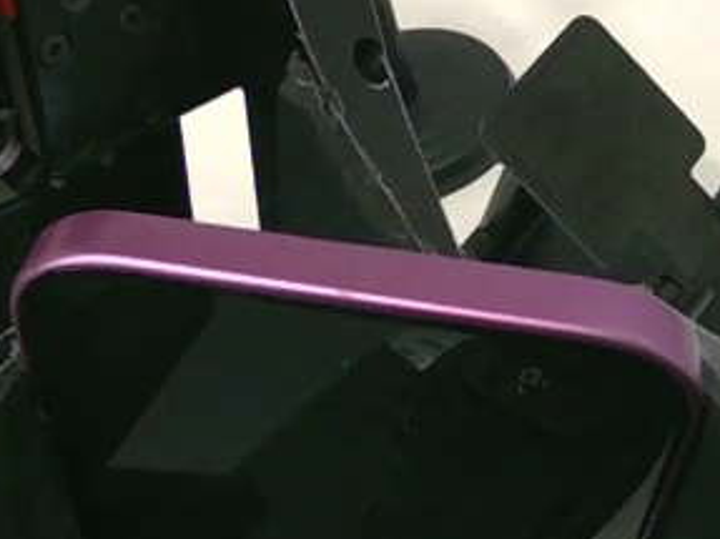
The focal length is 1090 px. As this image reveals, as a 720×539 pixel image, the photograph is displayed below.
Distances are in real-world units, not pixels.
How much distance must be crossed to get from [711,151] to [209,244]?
413 mm

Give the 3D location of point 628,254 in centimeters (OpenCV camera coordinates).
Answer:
(9.0, -0.6, 36.4)

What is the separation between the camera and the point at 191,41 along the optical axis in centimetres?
18.8

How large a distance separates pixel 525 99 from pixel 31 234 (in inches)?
8.40

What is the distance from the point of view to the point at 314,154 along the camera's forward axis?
0.602 ft

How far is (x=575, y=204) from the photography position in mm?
359

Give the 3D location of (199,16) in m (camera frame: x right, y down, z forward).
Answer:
(-0.028, -0.045, 0.187)

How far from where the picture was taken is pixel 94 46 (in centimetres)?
17.5

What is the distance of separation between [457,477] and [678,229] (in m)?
0.28

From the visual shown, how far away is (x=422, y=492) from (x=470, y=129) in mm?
401

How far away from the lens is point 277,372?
106 millimetres

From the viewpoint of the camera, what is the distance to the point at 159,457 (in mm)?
115

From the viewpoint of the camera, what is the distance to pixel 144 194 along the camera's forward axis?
20.2 centimetres

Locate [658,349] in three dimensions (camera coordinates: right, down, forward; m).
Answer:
(0.028, 0.007, 0.101)

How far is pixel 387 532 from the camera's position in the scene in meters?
0.12

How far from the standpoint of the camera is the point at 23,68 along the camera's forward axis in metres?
0.17
